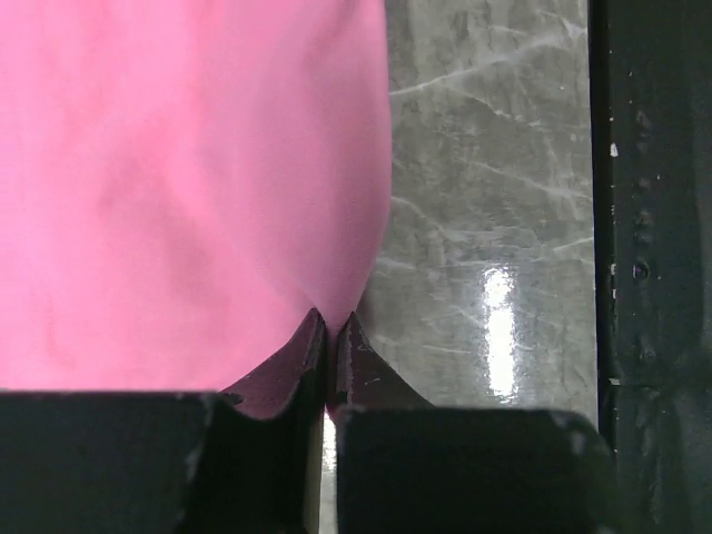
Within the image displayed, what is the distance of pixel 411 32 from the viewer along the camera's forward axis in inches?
7.66

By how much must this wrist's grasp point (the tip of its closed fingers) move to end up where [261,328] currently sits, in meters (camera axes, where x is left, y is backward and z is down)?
(0.037, -0.053, 0.010)

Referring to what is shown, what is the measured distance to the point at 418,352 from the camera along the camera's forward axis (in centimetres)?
20.6

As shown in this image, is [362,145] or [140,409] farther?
[362,145]

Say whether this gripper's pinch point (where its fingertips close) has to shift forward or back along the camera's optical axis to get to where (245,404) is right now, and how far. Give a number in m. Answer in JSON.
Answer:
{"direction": "back", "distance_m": 0.077}

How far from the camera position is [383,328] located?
0.207m

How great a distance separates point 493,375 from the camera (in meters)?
0.204

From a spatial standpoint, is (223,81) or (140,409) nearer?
(140,409)

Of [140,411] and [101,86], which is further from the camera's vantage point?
[101,86]

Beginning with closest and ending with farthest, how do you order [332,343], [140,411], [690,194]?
[140,411] → [332,343] → [690,194]

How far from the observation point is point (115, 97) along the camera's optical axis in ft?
0.639

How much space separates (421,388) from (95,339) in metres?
0.158

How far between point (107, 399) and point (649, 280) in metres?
0.219

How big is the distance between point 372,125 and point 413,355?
0.355ft

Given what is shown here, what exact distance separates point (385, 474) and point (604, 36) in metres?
0.221

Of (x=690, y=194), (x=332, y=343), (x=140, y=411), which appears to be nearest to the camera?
(x=140, y=411)

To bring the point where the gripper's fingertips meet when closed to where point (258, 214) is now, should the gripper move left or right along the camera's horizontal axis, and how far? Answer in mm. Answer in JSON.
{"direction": "left", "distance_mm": 37}

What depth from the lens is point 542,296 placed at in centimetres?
19.9

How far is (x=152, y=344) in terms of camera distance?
0.677 ft

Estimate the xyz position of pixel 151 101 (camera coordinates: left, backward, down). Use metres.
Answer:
(0.091, -0.194, -0.076)

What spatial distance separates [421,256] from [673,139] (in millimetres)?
120

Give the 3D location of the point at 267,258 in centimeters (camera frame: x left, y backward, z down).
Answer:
(4.0, -19.9, -0.5)

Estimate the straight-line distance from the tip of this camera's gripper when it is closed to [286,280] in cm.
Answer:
5.7

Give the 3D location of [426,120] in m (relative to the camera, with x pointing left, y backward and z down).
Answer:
(-0.033, -0.197, -0.068)

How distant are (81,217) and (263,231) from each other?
8.6 cm

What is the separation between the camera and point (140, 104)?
0.639 ft

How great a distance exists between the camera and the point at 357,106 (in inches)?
7.64
